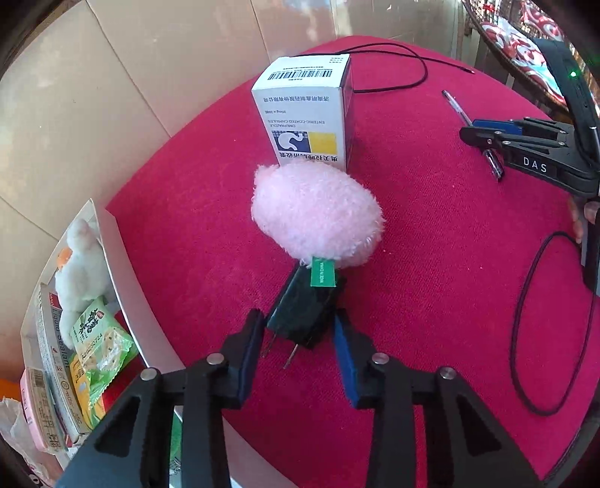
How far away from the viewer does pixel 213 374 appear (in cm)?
7.0

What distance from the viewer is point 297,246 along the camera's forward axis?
0.108 m

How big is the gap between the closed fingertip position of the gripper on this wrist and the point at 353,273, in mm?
41

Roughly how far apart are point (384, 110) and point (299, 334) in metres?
0.220

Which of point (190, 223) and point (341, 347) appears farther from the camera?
point (190, 223)

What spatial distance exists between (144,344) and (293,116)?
6.08 inches

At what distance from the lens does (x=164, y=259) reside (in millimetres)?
162

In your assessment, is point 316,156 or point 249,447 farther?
point 316,156

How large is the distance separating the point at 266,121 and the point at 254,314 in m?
0.113

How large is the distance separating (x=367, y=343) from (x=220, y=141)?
221 millimetres

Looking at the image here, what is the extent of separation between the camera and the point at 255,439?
0.342 feet

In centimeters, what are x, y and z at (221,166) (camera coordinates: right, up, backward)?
(-6.9, 8.0, -19.1)

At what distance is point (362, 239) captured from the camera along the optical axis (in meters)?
0.104

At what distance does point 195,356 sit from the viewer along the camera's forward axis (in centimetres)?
13.0

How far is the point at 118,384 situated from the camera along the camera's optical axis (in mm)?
102

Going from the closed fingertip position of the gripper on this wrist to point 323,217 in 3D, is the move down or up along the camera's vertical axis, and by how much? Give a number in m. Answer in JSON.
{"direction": "up", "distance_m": 0.051}

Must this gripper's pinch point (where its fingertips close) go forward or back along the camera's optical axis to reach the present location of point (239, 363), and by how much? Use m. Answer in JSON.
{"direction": "back", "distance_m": 0.053}

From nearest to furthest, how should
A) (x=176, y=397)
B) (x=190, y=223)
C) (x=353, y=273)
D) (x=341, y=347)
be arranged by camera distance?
(x=176, y=397) → (x=341, y=347) → (x=353, y=273) → (x=190, y=223)

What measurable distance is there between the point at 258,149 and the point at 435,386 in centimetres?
21.0

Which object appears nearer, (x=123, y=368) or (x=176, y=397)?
(x=176, y=397)

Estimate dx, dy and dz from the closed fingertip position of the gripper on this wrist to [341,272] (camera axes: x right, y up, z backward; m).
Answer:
(0.027, 0.024, -0.007)

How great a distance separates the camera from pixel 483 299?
4.42 inches

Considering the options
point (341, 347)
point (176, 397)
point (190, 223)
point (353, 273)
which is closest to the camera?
point (176, 397)

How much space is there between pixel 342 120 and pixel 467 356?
0.157 m

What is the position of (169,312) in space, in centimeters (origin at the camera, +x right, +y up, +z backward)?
(-9.2, -4.2, -14.4)

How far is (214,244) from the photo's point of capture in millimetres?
159

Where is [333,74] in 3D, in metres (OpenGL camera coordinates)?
(0.019, 0.095, -0.094)
